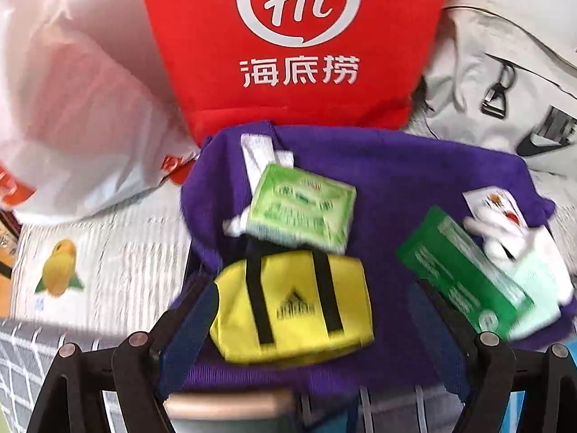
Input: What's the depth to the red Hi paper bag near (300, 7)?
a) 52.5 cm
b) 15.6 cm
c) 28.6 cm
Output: b
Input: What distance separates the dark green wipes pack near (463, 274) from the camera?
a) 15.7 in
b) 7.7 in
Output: b
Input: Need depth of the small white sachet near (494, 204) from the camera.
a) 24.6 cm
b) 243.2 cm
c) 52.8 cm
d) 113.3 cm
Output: a
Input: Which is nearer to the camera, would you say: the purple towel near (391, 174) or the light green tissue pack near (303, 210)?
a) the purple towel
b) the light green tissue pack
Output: b
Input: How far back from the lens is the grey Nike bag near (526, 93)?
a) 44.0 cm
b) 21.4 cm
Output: b
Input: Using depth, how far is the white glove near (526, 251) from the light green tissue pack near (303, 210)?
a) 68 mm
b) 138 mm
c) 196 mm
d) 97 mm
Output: c
